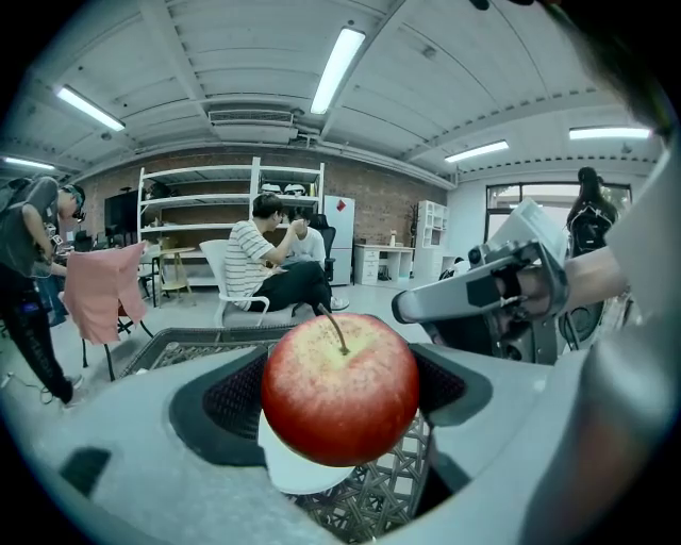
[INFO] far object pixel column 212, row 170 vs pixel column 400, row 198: pixel column 400, row 198
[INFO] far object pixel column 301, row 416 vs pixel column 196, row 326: pixel column 196, row 326
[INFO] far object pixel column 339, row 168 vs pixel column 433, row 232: pixel column 433, row 232
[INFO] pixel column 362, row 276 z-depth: 3.1 m
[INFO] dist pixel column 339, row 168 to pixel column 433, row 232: 3.0 m
